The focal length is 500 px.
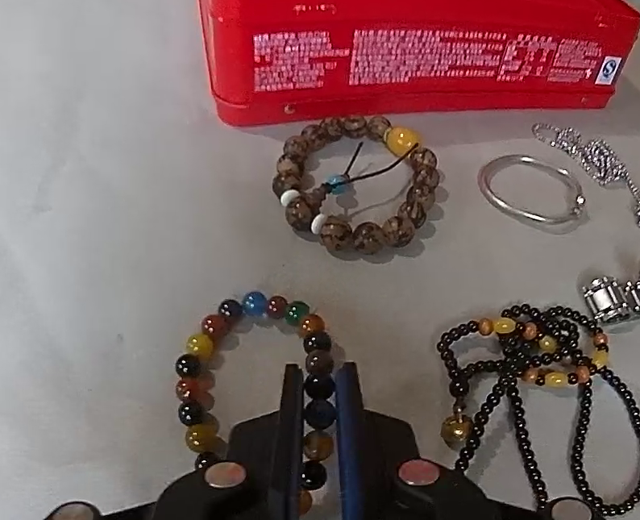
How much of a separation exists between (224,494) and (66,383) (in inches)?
3.53

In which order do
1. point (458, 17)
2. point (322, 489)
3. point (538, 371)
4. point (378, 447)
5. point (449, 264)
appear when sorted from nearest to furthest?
point (378, 447), point (322, 489), point (538, 371), point (449, 264), point (458, 17)

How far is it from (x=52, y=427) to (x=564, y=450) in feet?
0.52

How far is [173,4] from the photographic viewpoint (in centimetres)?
30.7

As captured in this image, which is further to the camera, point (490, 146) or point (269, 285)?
point (490, 146)

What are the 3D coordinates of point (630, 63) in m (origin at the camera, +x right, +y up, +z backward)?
(0.260, 0.163, -0.329)

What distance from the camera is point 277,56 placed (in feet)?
0.65

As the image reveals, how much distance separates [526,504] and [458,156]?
155 millimetres

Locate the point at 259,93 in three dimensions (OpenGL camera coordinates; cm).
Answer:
(-2.7, 7.4, -21.1)

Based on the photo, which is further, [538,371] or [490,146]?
[490,146]

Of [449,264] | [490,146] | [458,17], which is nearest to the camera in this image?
[449,264]

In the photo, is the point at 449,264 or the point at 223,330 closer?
the point at 223,330

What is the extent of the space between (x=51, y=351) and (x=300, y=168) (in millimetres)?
118

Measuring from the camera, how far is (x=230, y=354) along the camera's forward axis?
0.15m

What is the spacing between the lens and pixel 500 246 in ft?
0.61

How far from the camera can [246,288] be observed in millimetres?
165

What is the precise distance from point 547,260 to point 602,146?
104mm

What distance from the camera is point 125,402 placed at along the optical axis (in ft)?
0.44

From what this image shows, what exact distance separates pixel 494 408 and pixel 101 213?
0.522 ft

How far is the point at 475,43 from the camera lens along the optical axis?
0.705 feet

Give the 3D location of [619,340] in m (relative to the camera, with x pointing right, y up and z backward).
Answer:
(0.114, -0.031, -0.162)

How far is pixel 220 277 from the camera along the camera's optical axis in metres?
0.17

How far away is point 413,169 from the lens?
212 mm
